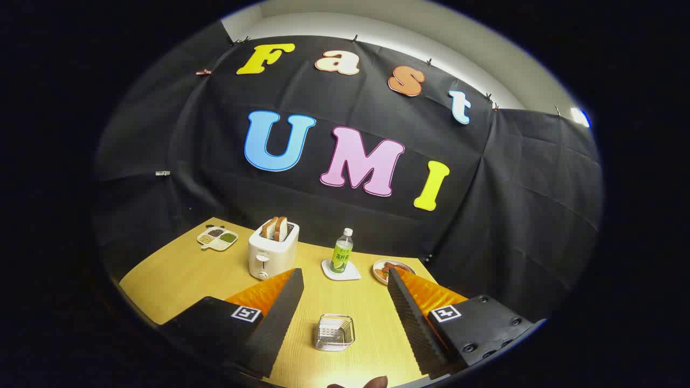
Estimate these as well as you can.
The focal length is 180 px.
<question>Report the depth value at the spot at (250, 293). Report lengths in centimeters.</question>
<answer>8.8</answer>
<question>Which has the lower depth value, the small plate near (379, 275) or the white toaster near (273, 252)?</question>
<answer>white toaster</answer>
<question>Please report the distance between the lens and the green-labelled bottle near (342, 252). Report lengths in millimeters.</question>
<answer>602</answer>
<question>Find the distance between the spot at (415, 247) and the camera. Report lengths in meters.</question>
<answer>1.004</answer>
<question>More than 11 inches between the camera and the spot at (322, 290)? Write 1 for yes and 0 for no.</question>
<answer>1</answer>
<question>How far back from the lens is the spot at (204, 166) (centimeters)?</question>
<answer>71.5</answer>
